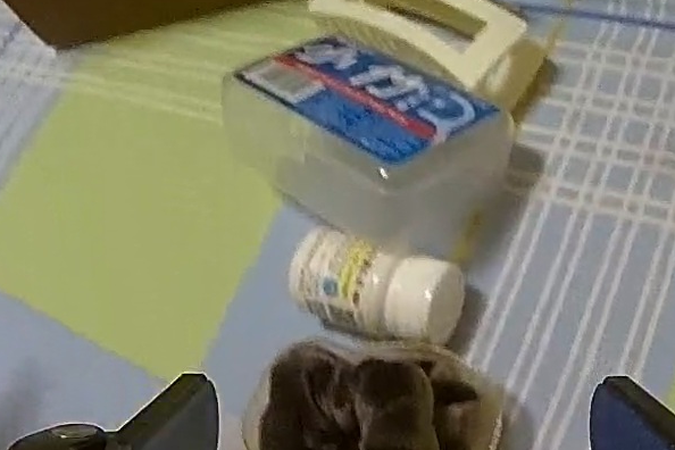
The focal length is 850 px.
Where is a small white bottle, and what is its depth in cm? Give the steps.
Position in the image: (365, 292)
Opposite edges: (289, 266), (460, 314)
Apparent span = √((460 - 289)² + (314 - 266)²) = 178 px
Real span ≈ 5.2 cm
Depth = focal length × real span / apparent span = 850 × 5.2 / 178 = 24.8 cm
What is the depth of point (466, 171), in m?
0.245
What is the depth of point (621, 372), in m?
0.227
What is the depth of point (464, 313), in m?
0.251
